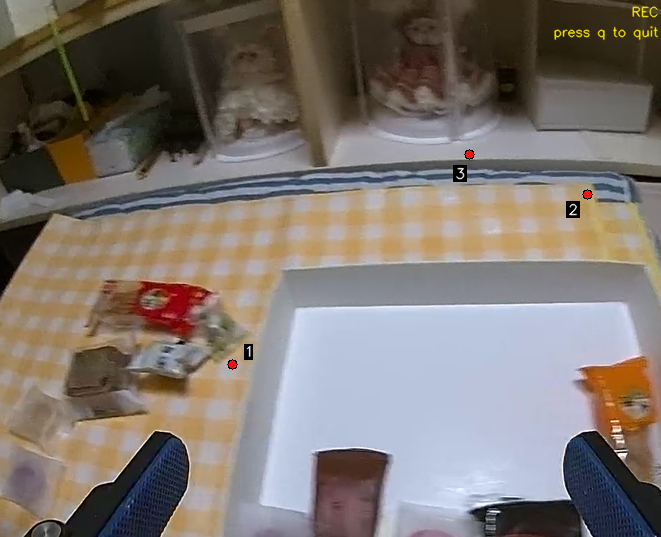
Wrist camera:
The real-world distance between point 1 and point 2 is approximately 15.7 inches.
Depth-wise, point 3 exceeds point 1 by 5.5 inches.
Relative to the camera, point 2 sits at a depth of 16.7 inches.
